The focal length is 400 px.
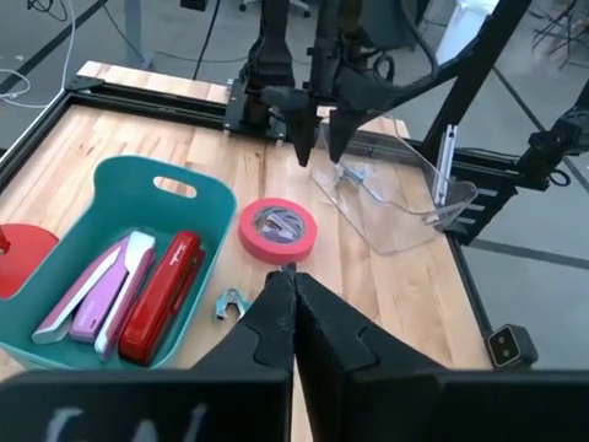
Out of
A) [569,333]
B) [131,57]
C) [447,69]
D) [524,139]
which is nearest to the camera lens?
[447,69]

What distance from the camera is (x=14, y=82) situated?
7.137ft

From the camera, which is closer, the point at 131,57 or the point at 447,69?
the point at 447,69

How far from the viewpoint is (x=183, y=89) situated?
86.4 cm

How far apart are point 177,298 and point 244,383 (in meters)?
0.453

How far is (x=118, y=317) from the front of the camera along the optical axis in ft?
1.398

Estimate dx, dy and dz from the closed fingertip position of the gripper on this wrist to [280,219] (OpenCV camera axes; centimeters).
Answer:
(-2.4, -2.3, 51.5)

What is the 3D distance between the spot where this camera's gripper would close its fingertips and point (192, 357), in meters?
0.386

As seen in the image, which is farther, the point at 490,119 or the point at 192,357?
the point at 490,119

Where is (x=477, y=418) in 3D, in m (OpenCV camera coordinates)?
(0.016, 0.018, 0.037)

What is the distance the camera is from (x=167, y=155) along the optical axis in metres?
0.699

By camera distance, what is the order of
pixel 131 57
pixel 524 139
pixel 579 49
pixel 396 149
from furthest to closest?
pixel 579 49 → pixel 524 139 → pixel 131 57 → pixel 396 149

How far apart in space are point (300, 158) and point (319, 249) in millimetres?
163

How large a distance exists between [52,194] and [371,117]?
1.573ft

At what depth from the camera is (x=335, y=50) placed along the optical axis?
1.544 ft

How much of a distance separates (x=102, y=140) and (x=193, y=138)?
0.540 feet

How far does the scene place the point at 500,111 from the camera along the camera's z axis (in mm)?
3370

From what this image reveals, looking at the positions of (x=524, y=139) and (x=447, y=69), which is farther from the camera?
(x=524, y=139)

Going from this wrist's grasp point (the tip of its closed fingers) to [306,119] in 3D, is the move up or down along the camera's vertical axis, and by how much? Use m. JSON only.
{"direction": "up", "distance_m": 0.144}

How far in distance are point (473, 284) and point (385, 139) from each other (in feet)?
1.089

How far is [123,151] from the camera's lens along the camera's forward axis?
67.7cm

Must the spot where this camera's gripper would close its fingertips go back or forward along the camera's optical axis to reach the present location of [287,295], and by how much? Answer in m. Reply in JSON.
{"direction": "back", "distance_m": 0.021}

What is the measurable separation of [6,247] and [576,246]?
104.80 inches

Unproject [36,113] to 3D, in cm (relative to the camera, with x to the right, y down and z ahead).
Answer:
(-139.6, -58.2, 201.8)

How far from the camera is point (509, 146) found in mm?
2965

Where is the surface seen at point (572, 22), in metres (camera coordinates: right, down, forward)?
(3.205, -2.301, 4.908)

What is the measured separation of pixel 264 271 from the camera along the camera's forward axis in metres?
0.569
